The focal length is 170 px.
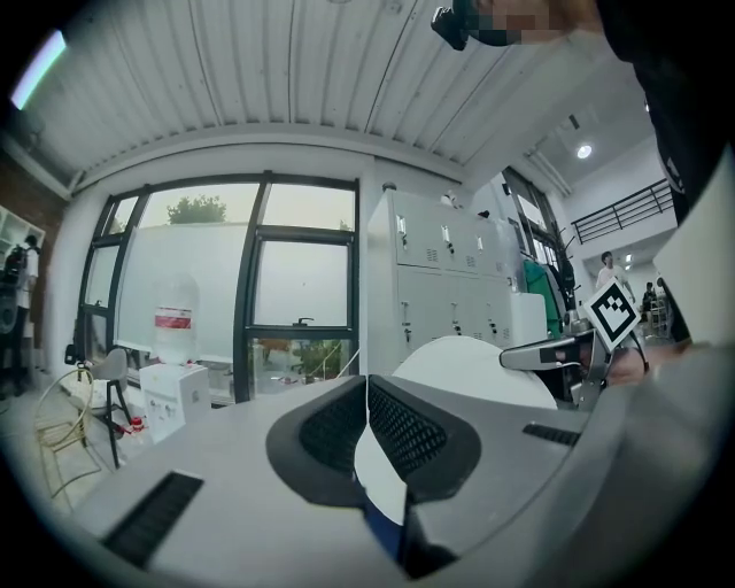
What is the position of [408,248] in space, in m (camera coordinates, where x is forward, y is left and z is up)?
(0.862, -0.214, 0.219)

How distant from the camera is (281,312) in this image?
1.361 meters

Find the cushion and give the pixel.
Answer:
(471,365)

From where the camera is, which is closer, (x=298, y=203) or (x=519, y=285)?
(x=519, y=285)

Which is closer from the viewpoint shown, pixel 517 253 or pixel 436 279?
pixel 436 279

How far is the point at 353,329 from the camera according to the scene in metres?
1.450

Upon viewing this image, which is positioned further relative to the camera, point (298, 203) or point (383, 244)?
point (298, 203)

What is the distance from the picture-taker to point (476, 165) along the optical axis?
160.5 centimetres

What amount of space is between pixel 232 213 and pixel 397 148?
70.61 inches

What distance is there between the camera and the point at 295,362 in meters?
1.373

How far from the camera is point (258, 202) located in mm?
1384

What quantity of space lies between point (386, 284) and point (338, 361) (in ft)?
3.137

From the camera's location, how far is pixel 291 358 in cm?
136.7

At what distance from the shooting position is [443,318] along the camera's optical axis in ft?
2.783

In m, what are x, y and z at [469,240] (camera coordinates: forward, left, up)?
(1.006, -0.664, 0.328)

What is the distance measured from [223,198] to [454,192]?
101.44 inches

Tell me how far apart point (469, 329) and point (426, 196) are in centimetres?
142.7

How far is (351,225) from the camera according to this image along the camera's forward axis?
1.661 metres
